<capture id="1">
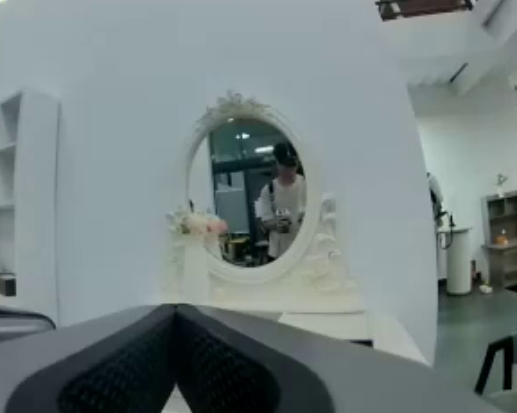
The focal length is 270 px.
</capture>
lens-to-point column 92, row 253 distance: 45.0 inches
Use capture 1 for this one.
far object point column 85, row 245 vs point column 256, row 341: Point column 85, row 245
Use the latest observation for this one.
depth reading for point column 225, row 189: 43.5 inches
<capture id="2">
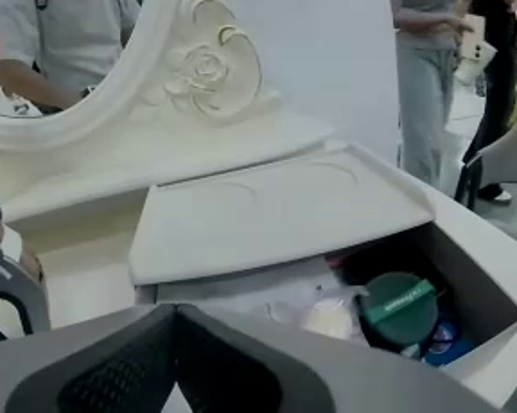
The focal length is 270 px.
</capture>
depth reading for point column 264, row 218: 9.4 inches
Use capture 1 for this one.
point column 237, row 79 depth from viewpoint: 41.2 inches
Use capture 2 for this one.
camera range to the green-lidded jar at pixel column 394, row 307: 7.3 inches
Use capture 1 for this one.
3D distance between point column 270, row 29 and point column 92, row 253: 52.2 inches
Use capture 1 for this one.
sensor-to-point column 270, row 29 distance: 40.9 inches
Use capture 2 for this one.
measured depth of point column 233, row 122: 16.7 inches
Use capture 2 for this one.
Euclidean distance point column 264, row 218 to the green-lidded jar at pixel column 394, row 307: 4.7 inches
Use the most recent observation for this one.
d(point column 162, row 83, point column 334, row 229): 12.5 inches
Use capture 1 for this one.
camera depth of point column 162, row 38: 44.1 inches
